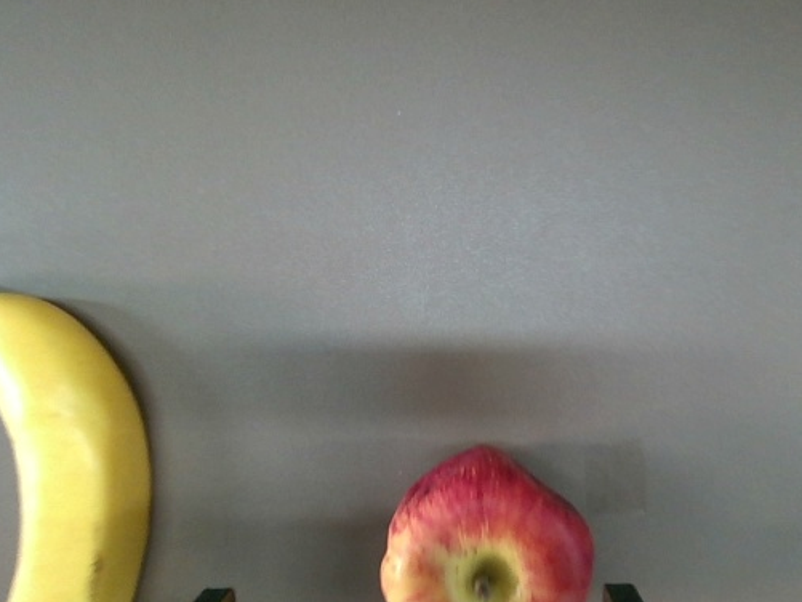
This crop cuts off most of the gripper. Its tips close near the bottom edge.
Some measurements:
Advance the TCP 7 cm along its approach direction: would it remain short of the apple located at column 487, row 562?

no

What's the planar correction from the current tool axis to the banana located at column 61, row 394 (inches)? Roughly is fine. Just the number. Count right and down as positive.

[-5, -2]

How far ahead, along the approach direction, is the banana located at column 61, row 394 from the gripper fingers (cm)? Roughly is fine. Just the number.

6

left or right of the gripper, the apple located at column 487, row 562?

right

